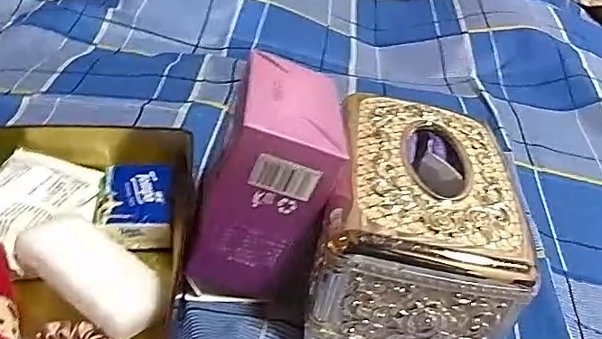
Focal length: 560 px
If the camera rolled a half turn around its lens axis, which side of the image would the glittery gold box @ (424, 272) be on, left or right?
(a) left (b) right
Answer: (a) left
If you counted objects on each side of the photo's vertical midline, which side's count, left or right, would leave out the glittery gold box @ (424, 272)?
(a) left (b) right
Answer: (a) left
